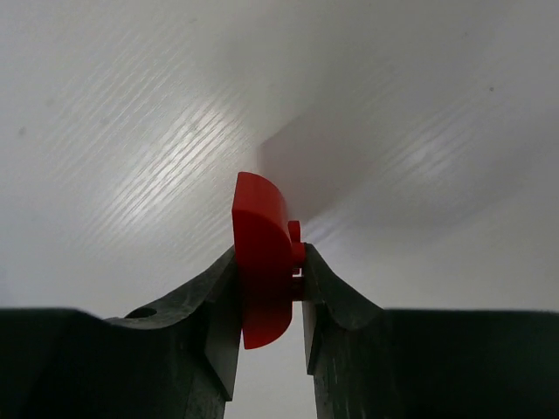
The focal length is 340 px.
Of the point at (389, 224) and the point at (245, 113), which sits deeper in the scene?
the point at (389, 224)
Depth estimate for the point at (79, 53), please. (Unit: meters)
~0.127 m
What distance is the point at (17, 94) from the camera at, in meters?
~0.134 m
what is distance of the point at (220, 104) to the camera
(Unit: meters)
~0.134 m
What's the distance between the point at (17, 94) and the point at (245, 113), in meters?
~0.090 m
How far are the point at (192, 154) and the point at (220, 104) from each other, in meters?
~0.024 m
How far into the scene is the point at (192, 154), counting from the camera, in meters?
~0.143 m
